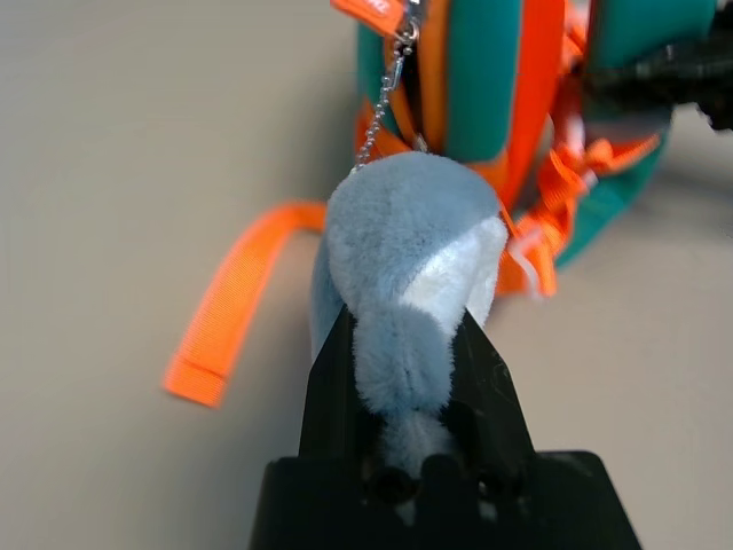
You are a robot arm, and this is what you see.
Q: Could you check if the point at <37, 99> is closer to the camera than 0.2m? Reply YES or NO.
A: NO
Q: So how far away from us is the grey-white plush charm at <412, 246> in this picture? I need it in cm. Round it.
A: 10cm
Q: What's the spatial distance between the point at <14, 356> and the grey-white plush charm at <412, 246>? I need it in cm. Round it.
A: 22cm
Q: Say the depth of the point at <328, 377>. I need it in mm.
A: 86mm
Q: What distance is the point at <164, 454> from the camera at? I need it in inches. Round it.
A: 8in
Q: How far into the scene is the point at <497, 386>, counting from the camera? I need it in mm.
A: 81mm
